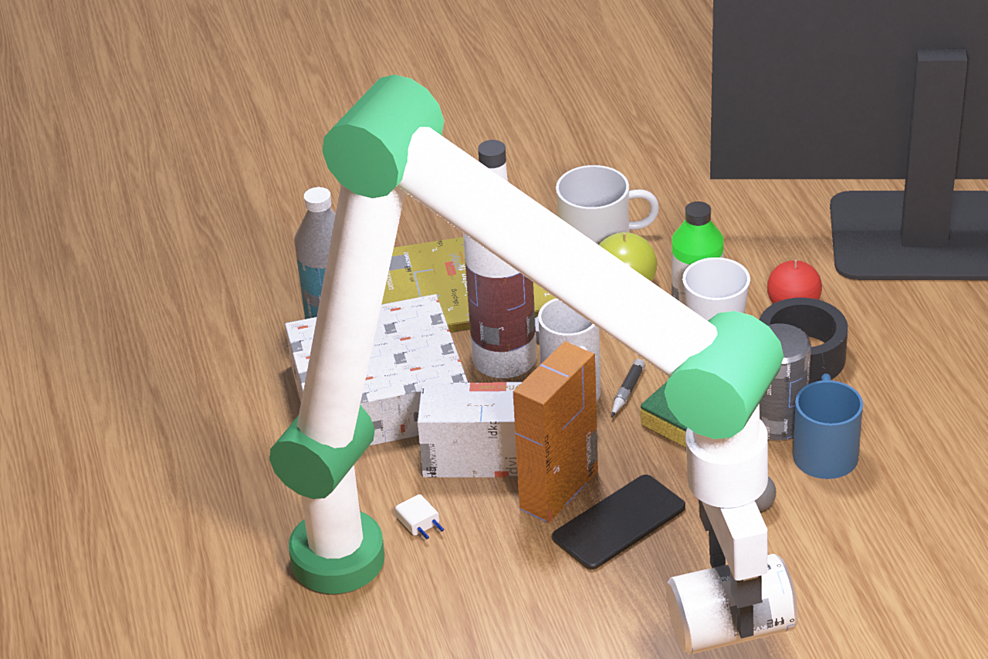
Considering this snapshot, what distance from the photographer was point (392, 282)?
8.808 ft

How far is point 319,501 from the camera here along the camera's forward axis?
225.0 centimetres

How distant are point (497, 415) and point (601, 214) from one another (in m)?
0.386

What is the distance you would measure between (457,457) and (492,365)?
170mm

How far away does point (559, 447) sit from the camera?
2331 mm

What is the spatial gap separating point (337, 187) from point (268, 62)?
323mm

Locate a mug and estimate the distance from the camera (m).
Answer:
(827, 429), 2.360 m

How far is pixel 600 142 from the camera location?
2907mm

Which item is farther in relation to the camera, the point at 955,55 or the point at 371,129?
the point at 955,55

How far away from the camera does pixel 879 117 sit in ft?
8.544

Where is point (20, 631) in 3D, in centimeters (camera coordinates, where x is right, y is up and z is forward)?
(-49.3, -31.4, 229.4)

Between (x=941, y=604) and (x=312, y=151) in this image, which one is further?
(x=312, y=151)

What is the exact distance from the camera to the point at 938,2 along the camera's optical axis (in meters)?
2.497

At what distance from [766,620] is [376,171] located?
1.850 feet

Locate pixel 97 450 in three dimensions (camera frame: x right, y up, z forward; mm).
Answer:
(-449, -137, 2500)

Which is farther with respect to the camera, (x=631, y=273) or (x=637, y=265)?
(x=637, y=265)

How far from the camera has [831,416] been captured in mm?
2439

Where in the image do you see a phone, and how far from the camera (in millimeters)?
[618, 522], 2361 millimeters

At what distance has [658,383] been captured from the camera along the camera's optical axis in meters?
2.540
